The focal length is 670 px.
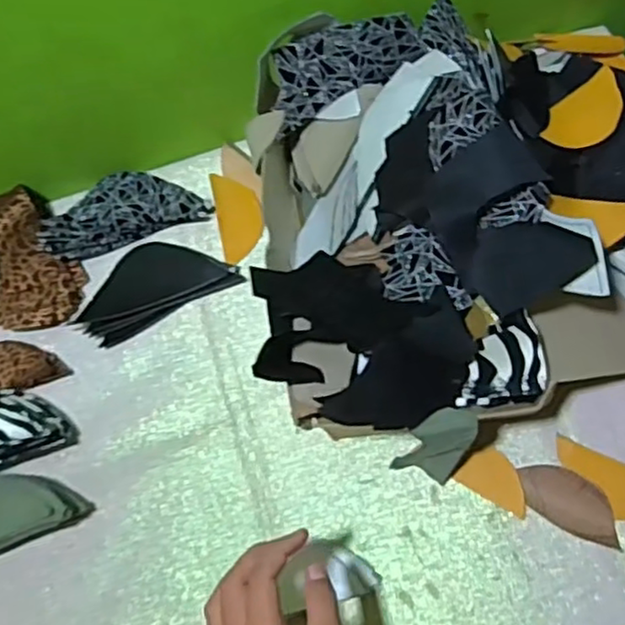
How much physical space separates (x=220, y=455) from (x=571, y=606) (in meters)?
0.317

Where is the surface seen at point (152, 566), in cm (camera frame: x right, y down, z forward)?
(-11.5, 19.6, 61.2)

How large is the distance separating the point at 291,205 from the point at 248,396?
17.7 centimetres

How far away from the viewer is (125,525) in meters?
0.625

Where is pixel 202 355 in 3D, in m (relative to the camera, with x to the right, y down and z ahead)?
(-0.091, 0.033, 0.666)

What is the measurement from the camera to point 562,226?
0.481 meters

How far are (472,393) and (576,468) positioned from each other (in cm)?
14.2

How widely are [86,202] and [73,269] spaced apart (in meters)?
0.067

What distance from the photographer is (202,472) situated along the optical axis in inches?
24.80

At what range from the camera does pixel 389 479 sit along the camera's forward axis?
0.592m

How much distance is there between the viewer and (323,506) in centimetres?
59.8

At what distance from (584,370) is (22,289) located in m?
0.519

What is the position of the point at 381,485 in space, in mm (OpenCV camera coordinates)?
(66, 142, 592)

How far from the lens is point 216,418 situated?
64.5 cm

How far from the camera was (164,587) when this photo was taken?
0.606m

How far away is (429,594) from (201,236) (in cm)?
39.6

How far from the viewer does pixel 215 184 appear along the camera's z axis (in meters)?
0.713

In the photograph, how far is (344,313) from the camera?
1.736 feet
